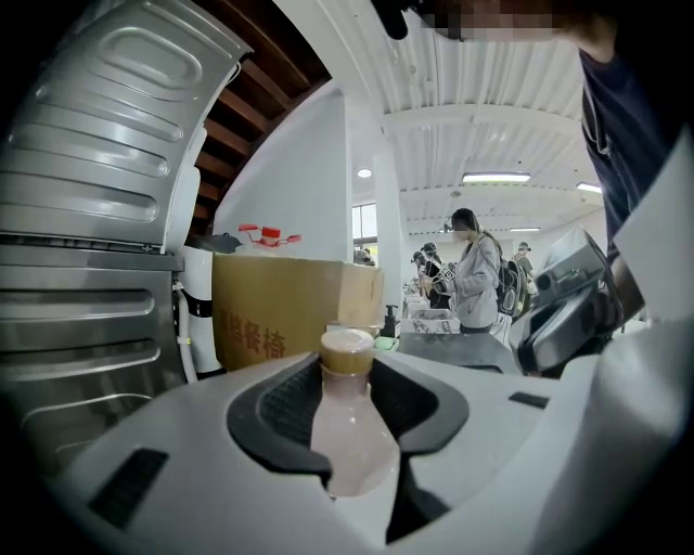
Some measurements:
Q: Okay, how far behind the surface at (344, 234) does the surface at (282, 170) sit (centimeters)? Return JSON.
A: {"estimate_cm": 22.1}
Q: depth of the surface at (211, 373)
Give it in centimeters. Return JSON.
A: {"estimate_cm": 72.0}
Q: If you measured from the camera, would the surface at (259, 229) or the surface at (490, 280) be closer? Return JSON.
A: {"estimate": "surface at (259, 229)"}
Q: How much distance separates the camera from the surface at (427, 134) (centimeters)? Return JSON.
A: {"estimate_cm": 157.5}
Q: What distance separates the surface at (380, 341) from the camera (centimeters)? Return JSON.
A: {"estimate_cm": 55.2}
